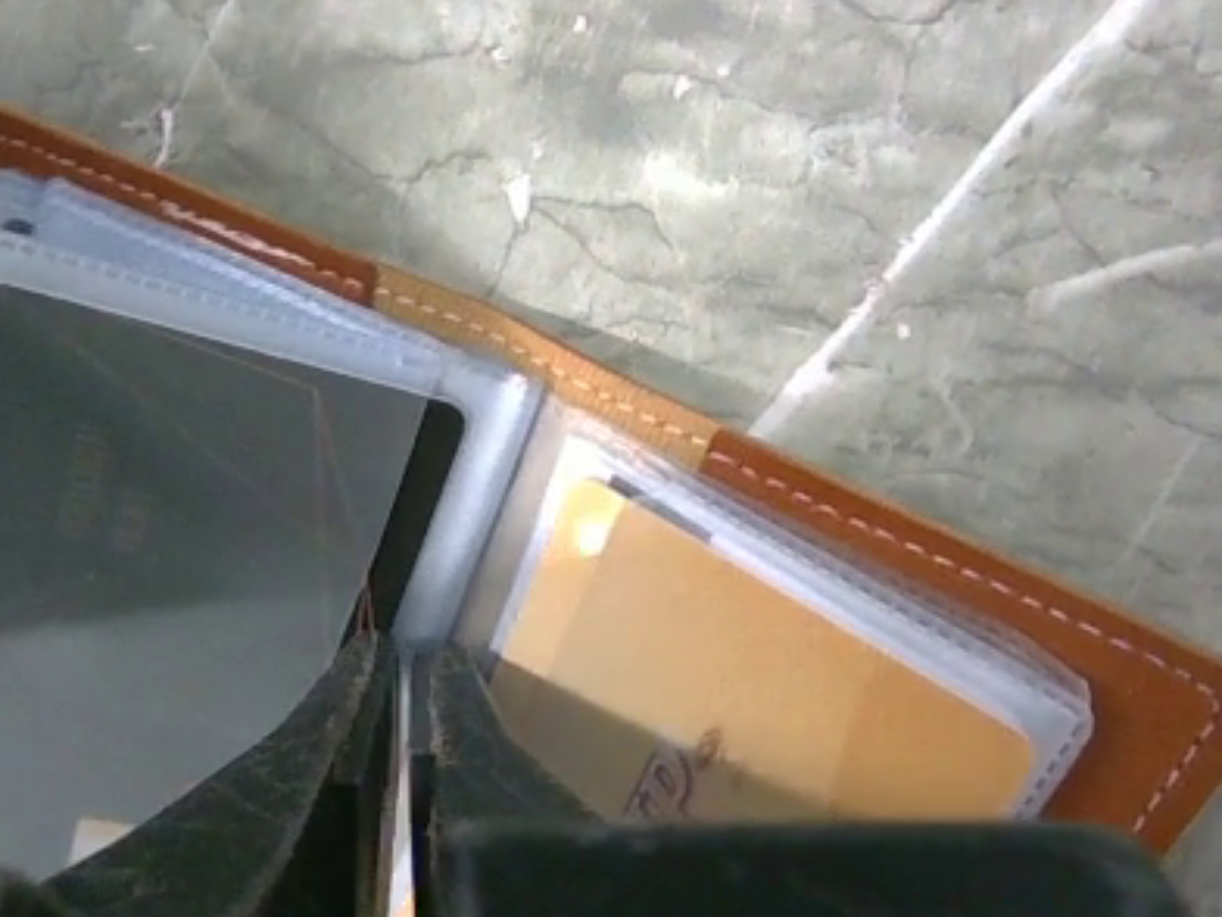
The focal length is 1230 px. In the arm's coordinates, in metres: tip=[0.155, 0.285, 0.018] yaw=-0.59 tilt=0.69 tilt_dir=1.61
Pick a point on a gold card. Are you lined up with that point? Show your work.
Gold card: pixel (674, 687)
Spot straight below the gripper: (458, 627)
Error right in the picture ≈ 0.032 m
Error up in the picture ≈ 0.006 m, after correcting for the viewing angle (in raw pixels, the point is below the landing spot)
Picture right, in the arm's axes = (cos(yaw), sin(yaw)) = (cos(-0.59), sin(-0.59)) = (0.831, -0.556)
Picture up, in the arm's axes = (-sin(yaw), cos(yaw)) = (0.556, 0.831)
Move = error right × picture right + error up × picture up = 0.032 × (0.831, -0.556) + 0.006 × (0.556, 0.831) = (0.030, -0.013) m
Target = tip + move = (0.155, 0.285) + (0.030, -0.013) = (0.185, 0.272) m
Length of the move = √(0.030² + (-0.013)²) = 0.033 m
Lined up (within 0.02 m)? 0.033 ≥ 0.02, so no
